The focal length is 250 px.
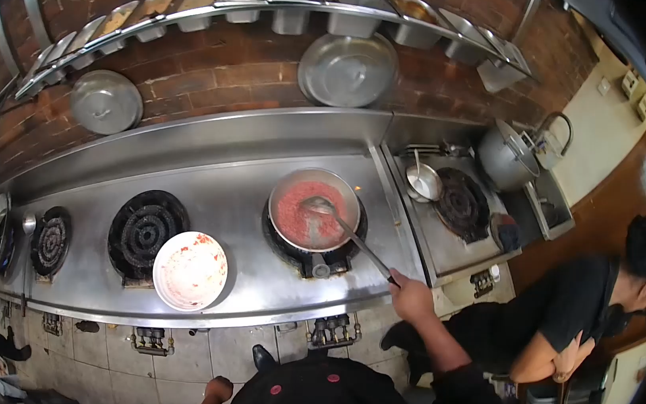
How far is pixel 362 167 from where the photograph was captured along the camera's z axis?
936 millimetres

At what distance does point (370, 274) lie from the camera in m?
0.727

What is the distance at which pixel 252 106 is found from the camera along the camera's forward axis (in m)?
0.761

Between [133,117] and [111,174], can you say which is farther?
[111,174]

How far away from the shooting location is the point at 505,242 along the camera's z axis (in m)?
0.842

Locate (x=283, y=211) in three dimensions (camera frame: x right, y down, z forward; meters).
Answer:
(-0.121, 0.028, 0.737)

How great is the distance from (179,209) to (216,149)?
24.8 centimetres

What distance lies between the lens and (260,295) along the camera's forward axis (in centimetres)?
64.6

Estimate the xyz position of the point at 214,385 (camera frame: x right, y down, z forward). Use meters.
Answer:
(-0.291, 0.508, 0.487)

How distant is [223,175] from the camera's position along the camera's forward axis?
793 millimetres

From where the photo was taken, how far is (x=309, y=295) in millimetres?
662

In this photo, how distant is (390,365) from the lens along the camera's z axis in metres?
1.186

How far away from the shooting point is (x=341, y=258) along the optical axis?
72.5cm

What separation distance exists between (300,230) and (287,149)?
319mm

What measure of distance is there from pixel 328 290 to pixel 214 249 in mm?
349

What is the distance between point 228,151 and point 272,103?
23.2 centimetres

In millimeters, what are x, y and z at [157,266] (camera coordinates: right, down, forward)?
(-463, 177, 556)

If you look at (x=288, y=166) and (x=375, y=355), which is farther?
(x=375, y=355)

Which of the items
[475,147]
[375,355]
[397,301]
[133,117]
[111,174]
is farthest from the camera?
[375,355]

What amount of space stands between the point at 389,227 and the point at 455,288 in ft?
3.369

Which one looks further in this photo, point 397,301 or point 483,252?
point 483,252

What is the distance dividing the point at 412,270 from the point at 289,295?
15.65 inches

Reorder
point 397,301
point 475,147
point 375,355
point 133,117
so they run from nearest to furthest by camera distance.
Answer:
1. point 397,301
2. point 133,117
3. point 475,147
4. point 375,355
